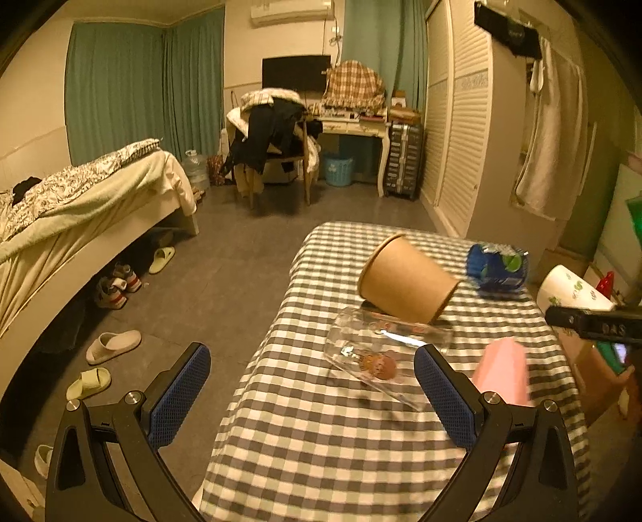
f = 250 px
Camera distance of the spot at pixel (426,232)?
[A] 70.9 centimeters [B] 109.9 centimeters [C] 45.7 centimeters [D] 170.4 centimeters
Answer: C
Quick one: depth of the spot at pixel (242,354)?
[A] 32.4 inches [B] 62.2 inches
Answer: A
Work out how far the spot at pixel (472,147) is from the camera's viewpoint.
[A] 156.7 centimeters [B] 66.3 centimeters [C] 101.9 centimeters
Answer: C
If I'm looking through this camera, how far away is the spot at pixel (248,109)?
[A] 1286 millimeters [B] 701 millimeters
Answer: A
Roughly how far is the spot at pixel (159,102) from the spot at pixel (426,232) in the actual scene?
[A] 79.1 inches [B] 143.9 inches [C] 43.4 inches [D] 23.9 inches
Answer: B
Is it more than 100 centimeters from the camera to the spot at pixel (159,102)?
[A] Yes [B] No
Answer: A
